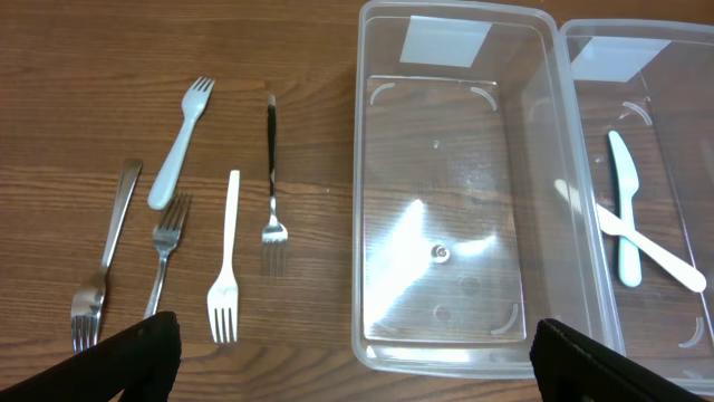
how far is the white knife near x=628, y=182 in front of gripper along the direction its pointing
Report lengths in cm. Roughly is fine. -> Around 29 centimetres forward.
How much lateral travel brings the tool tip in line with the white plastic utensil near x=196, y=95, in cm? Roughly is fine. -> Close to 18 centimetres left.
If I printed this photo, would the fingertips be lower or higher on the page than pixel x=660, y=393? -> The fingertips are higher in the photo.
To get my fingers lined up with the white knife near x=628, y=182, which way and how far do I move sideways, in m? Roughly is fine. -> It comes to 0.29 metres right.
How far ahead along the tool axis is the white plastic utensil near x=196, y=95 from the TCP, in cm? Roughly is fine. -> I'd say 34 centimetres.
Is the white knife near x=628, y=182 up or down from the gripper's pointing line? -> Shift down.
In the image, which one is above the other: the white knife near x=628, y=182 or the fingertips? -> In the image, the white knife near x=628, y=182 is above the fingertips.
